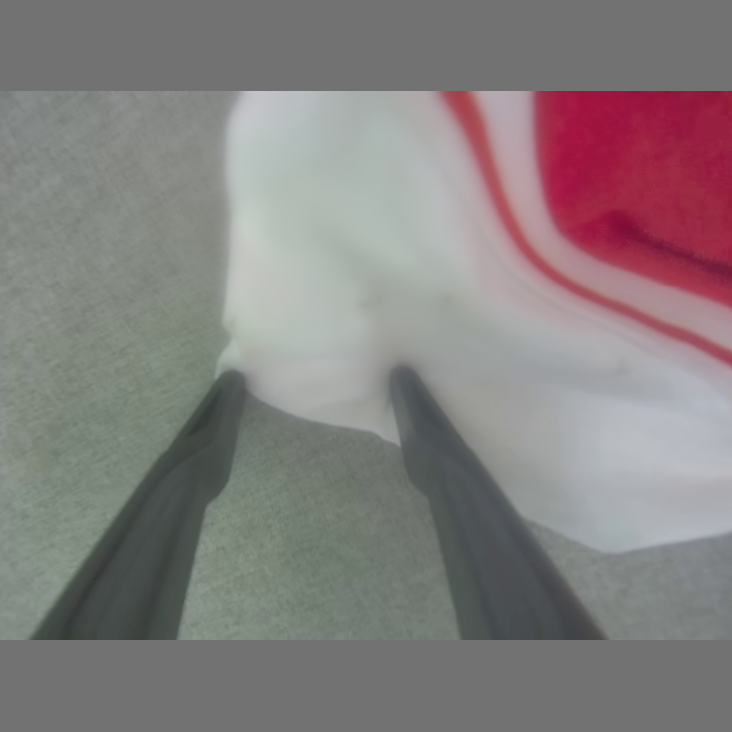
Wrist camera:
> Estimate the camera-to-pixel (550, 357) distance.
9.7 centimeters
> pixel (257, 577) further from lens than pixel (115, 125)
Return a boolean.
True
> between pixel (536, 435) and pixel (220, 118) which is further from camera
Pixel (536, 435)
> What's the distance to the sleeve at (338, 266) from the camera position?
9.2 centimeters
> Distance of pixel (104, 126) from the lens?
7.8 centimeters
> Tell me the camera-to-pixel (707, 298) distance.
9.6 centimeters
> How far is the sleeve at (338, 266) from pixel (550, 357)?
5.8 centimeters
